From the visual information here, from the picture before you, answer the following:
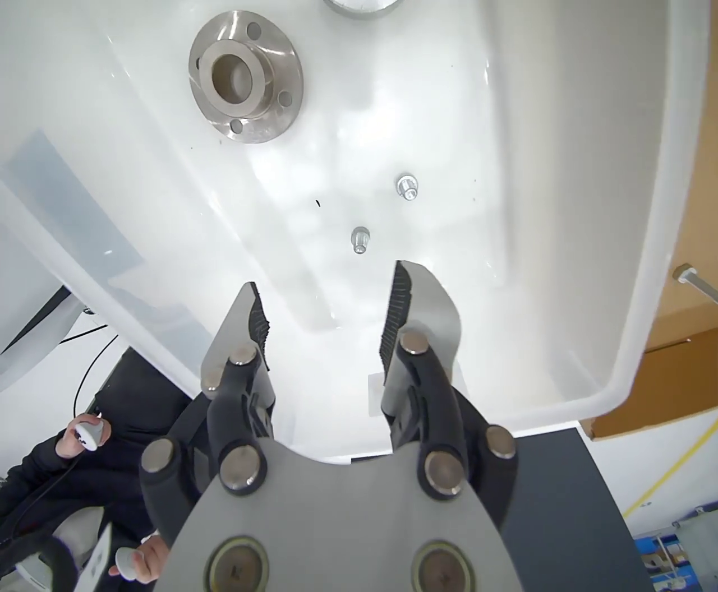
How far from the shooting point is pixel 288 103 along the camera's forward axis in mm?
134

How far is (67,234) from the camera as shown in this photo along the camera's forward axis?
0.101 meters

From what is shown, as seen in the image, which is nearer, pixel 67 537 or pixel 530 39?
pixel 530 39

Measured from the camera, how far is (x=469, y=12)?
112 millimetres

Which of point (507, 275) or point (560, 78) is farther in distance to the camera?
point (507, 275)

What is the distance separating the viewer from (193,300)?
0.753 ft

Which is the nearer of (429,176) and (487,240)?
(429,176)

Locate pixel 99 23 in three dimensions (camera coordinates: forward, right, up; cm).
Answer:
(12.1, -12.2, 13.5)

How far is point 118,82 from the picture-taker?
0.138m

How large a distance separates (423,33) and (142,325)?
18.5 centimetres

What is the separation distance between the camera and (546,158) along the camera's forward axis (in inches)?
5.63

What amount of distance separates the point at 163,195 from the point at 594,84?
0.244 m

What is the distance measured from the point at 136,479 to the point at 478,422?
1.027 metres

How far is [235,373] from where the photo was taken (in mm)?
82

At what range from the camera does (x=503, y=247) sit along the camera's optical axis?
7.04 inches

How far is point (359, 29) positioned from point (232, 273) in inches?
6.78

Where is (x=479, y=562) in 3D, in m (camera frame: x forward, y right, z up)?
(0.044, 0.025, -0.049)
